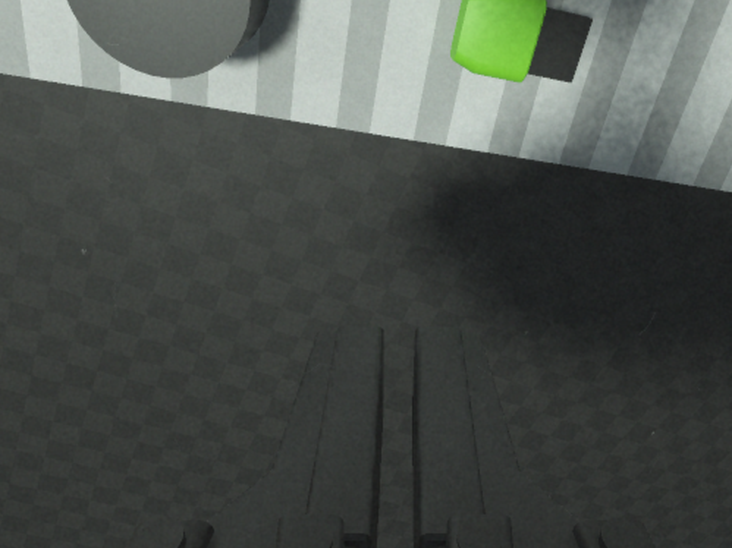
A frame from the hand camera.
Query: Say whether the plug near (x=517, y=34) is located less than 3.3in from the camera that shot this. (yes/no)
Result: no
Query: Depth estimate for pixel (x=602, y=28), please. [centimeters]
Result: 14.5cm
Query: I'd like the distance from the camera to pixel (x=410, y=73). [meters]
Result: 0.154m
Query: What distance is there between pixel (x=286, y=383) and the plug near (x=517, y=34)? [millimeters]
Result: 148mm
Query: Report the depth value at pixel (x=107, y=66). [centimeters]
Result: 15.6cm
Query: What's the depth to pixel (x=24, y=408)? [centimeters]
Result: 22.6cm
